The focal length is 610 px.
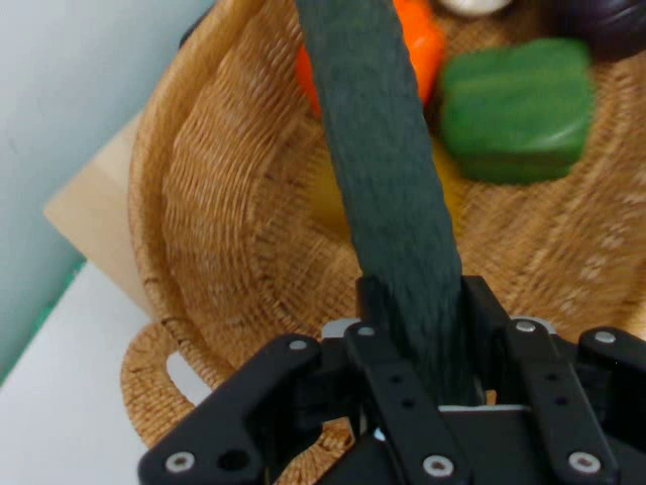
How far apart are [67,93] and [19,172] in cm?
7.8

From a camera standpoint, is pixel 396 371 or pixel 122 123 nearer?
pixel 396 371

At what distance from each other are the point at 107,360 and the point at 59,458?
6.1cm

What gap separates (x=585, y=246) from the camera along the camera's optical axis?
344 mm

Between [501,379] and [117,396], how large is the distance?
0.281m

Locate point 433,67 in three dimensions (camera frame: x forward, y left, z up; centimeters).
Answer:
(33.5, -6.0, 9.6)

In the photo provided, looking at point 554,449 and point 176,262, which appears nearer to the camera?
point 554,449

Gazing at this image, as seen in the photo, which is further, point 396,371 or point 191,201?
point 191,201

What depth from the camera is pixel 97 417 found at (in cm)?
36.8

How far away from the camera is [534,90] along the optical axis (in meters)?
0.309

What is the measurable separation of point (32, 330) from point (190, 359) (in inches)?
16.86

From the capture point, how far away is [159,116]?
31.5 cm

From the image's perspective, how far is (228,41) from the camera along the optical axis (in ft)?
1.130

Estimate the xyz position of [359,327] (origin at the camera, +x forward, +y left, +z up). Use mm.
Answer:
(153, -9, -22)

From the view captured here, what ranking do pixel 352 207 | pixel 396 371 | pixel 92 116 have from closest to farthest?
pixel 396 371 → pixel 352 207 → pixel 92 116

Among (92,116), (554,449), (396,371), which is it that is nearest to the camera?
(554,449)

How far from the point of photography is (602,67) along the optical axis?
37.8cm

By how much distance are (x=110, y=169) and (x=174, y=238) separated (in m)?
0.094

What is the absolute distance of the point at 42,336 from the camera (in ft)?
1.265

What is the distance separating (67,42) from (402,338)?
16.73 inches

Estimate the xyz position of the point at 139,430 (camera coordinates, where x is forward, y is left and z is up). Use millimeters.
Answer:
(235, 70, -72)

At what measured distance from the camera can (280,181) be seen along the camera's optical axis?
37.7 cm

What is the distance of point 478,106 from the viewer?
0.315 m
